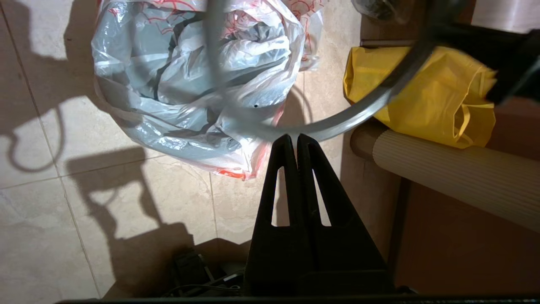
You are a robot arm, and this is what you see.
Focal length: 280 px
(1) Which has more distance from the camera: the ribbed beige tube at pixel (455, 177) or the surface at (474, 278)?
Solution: the surface at (474, 278)
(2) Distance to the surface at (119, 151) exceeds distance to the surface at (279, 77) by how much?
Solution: around 21.0 cm
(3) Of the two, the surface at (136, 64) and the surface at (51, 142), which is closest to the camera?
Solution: the surface at (136, 64)
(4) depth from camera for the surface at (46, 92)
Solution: around 50.8 cm
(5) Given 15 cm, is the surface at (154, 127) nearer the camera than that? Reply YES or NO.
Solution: NO
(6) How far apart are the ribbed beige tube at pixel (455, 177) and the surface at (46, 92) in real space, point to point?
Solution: around 92.3 cm
